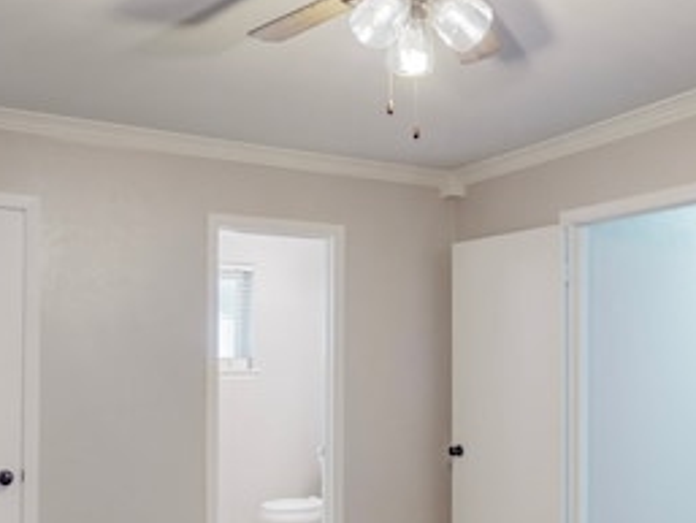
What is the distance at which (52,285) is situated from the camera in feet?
10.5

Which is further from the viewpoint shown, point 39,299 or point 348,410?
point 348,410

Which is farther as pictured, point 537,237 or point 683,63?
point 537,237

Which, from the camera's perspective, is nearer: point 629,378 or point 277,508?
point 629,378

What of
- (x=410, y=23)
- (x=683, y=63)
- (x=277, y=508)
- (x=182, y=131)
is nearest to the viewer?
(x=410, y=23)

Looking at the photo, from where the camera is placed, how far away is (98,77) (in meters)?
2.80

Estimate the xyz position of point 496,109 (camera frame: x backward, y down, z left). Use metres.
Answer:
(-3.25, -0.59, -0.59)

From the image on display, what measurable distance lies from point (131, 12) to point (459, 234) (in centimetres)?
246

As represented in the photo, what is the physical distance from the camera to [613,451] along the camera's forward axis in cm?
371

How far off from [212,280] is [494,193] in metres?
1.55

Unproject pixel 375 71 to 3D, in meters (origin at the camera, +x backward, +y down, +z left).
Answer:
(-2.80, -0.65, -0.09)

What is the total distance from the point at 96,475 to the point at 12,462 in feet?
1.16

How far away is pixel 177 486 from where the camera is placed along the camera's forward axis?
134 inches

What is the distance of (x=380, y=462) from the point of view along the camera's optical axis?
3988 mm

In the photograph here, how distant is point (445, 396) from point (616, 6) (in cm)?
242

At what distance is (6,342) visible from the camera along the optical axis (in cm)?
309

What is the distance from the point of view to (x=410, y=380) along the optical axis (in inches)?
163

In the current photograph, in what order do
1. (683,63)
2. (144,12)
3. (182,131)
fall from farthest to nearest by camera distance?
1. (182,131)
2. (683,63)
3. (144,12)

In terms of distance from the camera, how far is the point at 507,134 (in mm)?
3611

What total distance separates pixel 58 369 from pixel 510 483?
2205mm

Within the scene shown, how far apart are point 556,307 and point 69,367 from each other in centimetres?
220

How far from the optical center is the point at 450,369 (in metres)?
4.26

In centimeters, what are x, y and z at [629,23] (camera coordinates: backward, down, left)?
(-244, -69, -83)
